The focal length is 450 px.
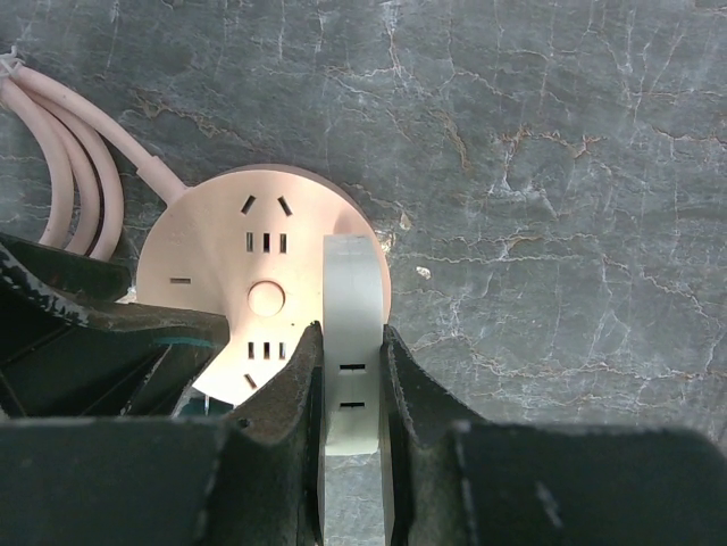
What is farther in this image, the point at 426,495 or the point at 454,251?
the point at 454,251

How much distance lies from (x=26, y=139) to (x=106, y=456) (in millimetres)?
198

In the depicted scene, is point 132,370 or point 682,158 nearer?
point 132,370

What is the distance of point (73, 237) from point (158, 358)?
0.299 ft

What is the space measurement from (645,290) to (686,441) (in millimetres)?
225

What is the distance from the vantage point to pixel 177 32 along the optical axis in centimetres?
17.2

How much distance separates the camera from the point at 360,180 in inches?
7.69

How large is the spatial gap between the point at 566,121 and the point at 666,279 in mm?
99

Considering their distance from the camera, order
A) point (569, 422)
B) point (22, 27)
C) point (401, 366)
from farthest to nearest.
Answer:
point (569, 422) > point (22, 27) > point (401, 366)

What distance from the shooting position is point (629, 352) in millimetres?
234

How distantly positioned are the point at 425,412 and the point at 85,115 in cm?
16.7

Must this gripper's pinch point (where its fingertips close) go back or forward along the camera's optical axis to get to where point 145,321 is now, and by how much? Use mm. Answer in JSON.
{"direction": "back", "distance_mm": 28}

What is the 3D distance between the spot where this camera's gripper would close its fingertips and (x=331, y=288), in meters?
0.034

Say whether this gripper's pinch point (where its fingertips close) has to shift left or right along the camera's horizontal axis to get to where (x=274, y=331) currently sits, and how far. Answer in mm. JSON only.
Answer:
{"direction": "left", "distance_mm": 33}

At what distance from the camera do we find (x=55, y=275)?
0.521ft

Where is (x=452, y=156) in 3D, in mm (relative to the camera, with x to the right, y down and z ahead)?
(40, -52, 196)

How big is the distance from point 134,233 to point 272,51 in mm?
97

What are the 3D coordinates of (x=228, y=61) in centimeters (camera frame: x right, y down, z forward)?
(-5.3, -8.5, 17.7)

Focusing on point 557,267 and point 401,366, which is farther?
point 557,267

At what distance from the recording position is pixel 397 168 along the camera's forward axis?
0.195 m

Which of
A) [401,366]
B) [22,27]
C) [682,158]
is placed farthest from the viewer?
[682,158]

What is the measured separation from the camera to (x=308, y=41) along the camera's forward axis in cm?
17.8

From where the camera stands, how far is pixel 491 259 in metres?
0.212

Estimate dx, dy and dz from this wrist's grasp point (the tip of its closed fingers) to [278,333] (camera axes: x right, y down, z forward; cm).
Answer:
(-3.2, 0.3, 3.2)

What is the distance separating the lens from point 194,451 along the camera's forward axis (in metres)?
0.037

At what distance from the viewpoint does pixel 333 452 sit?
0.434 feet

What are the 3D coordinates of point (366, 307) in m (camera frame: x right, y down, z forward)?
(0.001, 0.009, 0.120)
